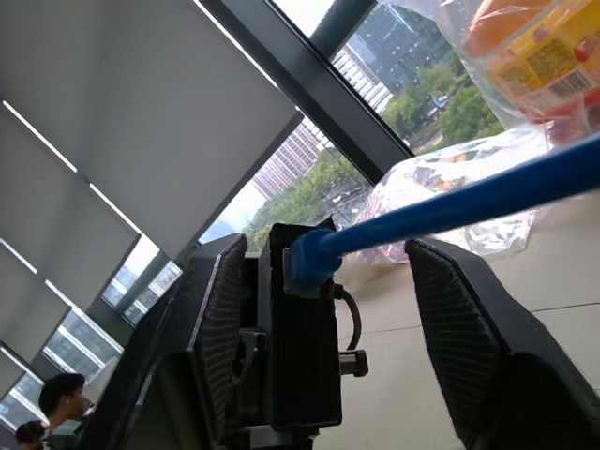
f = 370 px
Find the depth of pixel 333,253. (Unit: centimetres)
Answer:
8.9 centimetres
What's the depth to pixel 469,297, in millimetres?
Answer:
69 millimetres
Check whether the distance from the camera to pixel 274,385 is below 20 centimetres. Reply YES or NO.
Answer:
YES
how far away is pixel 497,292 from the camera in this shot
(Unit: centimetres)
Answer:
6.8 centimetres
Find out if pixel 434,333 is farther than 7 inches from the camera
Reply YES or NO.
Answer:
NO
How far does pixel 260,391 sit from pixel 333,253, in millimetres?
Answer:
75 millimetres
